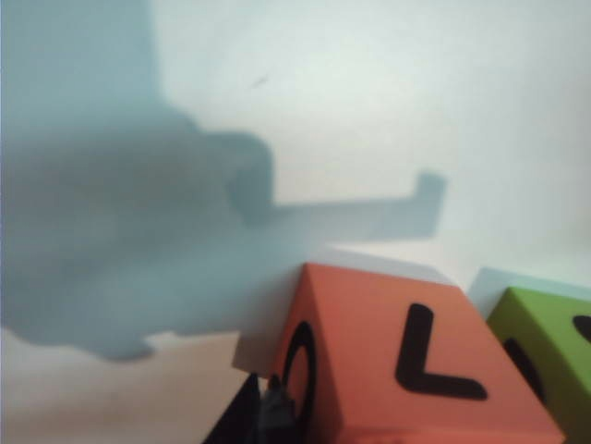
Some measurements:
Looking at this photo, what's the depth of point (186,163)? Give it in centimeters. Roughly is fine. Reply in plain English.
Looks like 10 centimetres.
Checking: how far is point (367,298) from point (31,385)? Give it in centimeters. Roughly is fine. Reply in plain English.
About 11 centimetres apart.
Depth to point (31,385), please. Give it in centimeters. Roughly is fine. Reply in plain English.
It's about 14 centimetres away.
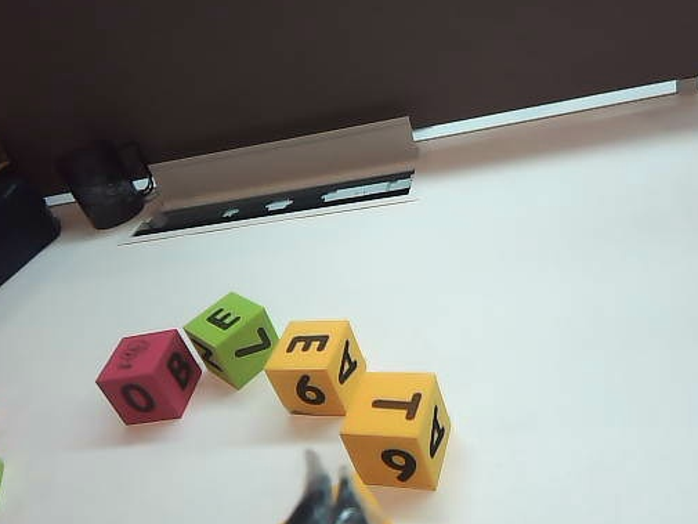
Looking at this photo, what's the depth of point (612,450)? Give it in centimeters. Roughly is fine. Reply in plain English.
Looks like 37 centimetres.
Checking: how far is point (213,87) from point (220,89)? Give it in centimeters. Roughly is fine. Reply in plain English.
About 1 centimetre apart.
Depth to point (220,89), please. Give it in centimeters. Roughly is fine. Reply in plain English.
It's about 81 centimetres away.
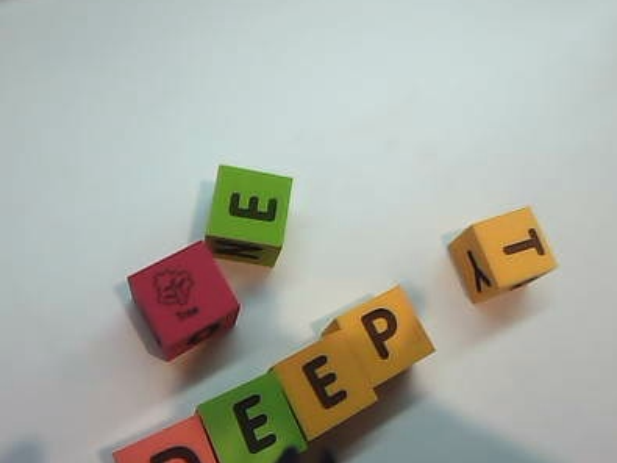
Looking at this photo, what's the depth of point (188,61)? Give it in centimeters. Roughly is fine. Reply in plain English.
Looks like 56 centimetres.
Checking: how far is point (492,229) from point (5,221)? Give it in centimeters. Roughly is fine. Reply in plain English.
About 33 centimetres apart.
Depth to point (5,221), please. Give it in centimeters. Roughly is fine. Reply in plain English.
It's about 50 centimetres away.
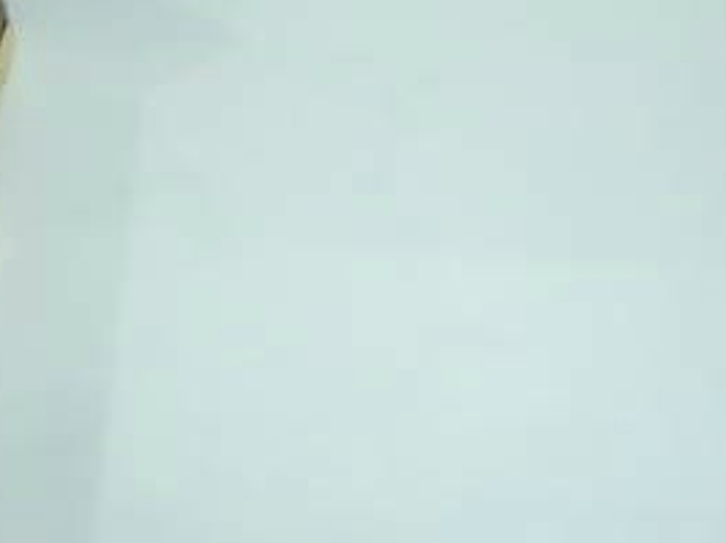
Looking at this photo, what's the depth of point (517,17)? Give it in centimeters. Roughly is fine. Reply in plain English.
Looks like 43 centimetres.
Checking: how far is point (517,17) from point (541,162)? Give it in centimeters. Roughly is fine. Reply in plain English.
About 8 centimetres apart.
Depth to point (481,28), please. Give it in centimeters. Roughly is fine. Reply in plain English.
It's about 42 centimetres away.
